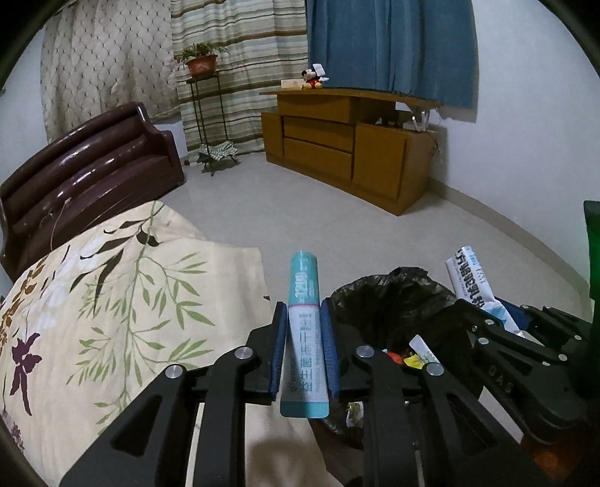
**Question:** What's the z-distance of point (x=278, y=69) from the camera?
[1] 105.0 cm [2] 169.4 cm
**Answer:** 2

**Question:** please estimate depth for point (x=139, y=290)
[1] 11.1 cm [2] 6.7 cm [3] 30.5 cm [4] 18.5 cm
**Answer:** 4

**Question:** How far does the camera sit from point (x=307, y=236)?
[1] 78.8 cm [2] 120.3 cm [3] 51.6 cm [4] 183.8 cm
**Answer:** 2

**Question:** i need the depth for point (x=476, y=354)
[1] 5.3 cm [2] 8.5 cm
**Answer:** 2

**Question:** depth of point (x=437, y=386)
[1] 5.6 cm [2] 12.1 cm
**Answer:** 1

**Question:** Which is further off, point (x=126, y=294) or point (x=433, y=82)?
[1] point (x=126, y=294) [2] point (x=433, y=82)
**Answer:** 2

